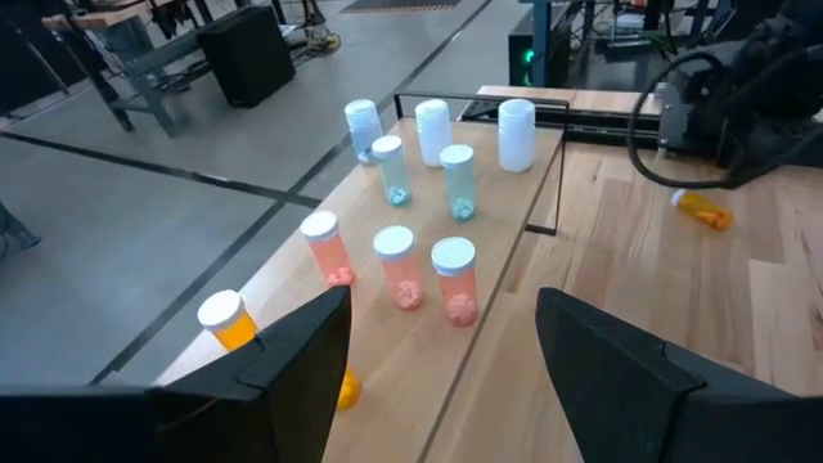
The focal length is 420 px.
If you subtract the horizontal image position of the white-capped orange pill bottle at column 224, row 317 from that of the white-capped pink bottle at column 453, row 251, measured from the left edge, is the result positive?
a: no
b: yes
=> b
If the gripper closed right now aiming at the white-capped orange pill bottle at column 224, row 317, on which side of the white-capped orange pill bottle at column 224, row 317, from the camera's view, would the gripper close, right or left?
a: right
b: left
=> a
